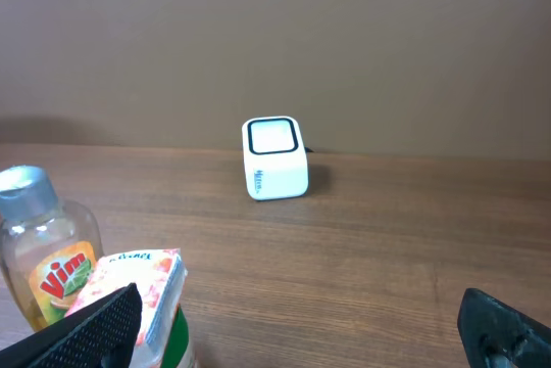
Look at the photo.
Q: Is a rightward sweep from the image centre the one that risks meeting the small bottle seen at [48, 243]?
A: No
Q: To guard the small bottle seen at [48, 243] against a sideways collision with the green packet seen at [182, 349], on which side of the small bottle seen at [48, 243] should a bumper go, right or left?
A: Right
